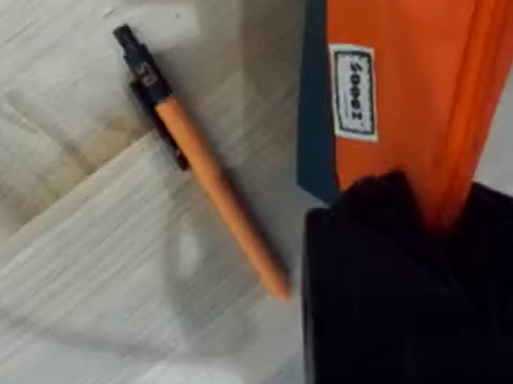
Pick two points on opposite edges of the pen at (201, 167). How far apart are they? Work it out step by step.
True size ≈ 14.3 cm
Endpoints: (116, 30), (282, 298)
Size in the image = √((282 - 116)² + (298 - 30)²) = 315 px
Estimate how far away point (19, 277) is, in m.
0.229
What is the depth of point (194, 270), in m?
0.249
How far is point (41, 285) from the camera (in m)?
0.232
